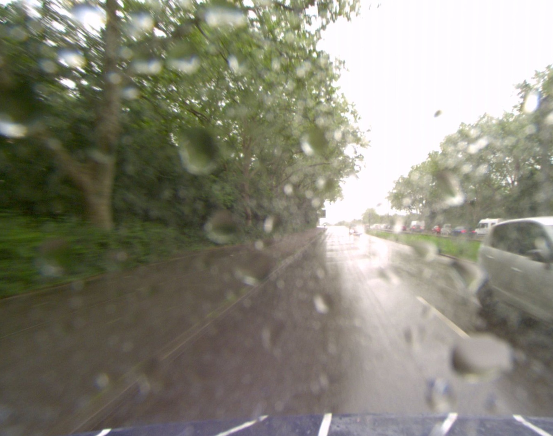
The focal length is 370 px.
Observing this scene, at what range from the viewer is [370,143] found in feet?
130

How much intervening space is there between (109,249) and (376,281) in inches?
300

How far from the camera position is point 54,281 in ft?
30.6

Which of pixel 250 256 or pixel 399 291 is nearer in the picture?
pixel 399 291

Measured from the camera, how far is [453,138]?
2032 inches

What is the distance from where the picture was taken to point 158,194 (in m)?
19.2

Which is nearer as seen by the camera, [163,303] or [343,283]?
[163,303]

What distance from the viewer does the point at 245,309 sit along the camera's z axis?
301 inches

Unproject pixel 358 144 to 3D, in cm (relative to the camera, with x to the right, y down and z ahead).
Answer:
(877, -759, 3757)

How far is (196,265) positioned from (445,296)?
9.41 metres

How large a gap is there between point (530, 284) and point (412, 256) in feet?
42.2

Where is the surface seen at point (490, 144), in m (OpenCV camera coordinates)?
(27.74, -9.47, 44.49)

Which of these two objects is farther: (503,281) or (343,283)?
(343,283)

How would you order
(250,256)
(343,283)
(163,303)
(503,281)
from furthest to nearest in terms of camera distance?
(250,256) > (343,283) > (163,303) > (503,281)

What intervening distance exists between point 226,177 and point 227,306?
18479mm

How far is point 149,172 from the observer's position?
55.1 feet

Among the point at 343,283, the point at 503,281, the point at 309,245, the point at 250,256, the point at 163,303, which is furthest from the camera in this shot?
the point at 309,245

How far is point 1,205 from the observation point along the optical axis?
13.0 m

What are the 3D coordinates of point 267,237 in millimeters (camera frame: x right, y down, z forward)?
(-542, 1766, 33596)

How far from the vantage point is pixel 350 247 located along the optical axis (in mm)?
24112

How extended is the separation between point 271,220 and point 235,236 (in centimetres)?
855

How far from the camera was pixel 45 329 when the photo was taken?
6.09 meters

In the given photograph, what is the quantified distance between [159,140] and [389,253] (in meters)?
12.1
